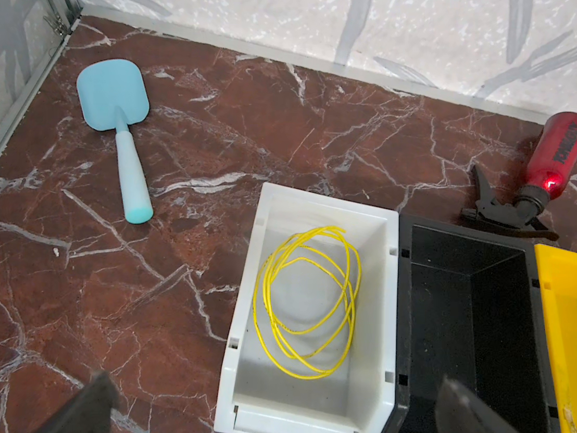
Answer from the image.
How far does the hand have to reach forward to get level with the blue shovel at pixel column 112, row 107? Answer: 13.3 in
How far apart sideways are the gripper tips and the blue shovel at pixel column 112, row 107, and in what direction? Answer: Left 6.9 in
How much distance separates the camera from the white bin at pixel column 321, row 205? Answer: 11.9 in
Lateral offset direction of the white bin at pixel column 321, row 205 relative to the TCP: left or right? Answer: Right
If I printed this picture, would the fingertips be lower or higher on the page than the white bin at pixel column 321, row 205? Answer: Lower
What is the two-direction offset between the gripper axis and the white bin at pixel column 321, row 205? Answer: Right 1.8 in; down 1.9 in
